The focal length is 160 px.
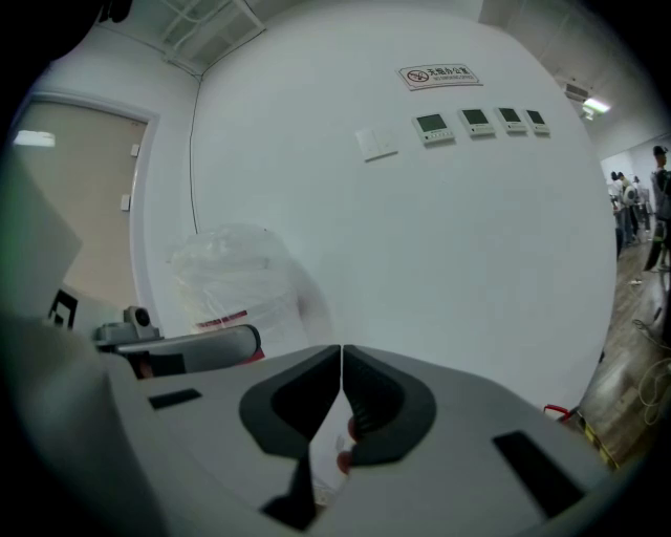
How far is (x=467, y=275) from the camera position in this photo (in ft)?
1.023

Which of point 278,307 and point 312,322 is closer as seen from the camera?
point 278,307

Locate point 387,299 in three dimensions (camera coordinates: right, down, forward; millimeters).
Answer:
(123, 79, 377)

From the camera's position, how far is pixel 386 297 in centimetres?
37.7

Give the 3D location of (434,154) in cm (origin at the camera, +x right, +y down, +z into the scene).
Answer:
(23.3, -27.2, 29.8)

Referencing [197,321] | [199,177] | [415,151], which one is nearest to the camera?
[197,321]

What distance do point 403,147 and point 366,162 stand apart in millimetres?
100

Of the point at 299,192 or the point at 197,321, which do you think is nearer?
the point at 197,321

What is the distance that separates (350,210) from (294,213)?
16.3 cm

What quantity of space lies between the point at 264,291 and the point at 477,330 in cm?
50.9

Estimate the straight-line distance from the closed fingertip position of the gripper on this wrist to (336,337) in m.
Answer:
0.355

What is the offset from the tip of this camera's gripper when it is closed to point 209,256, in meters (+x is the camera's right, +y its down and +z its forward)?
(-0.207, -0.072, 0.115)

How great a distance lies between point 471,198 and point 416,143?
187 mm

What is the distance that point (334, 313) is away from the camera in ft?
1.386

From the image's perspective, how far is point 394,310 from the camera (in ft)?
1.227

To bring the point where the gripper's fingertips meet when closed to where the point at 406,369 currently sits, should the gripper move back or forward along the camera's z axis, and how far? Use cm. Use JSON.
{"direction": "back", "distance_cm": 4.0}

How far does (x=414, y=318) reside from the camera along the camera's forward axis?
1.183ft

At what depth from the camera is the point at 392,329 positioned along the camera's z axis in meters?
0.380

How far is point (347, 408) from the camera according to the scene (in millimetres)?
419

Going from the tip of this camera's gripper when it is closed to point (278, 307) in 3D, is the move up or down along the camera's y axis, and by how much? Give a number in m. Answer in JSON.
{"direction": "down", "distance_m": 0.028}

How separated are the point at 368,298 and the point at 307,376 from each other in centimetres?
33.5

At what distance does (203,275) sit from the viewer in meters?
0.220

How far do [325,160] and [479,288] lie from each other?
511 millimetres

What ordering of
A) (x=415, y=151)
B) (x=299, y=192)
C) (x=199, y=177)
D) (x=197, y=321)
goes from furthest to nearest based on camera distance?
(x=199, y=177) > (x=299, y=192) > (x=415, y=151) > (x=197, y=321)

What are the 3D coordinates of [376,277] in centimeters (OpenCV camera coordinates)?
(9.6, 2.4, 37.9)

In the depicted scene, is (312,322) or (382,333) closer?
(382,333)

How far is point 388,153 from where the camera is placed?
0.332m
